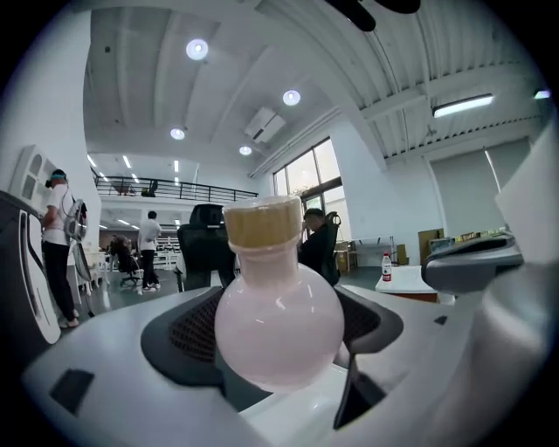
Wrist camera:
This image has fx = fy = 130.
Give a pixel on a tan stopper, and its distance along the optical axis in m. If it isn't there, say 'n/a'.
(x=261, y=224), 0.06 m

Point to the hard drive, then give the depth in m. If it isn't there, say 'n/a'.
n/a

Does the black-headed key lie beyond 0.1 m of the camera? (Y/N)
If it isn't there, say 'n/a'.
n/a

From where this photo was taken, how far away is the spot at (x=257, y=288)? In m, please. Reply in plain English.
From the viewpoint of this photo, the spot at (x=257, y=288) is 0.07 m away.

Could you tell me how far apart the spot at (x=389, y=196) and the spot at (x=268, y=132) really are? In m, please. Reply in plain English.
As the crow flies, the spot at (x=389, y=196) to the spot at (x=268, y=132) is 5.04 m.

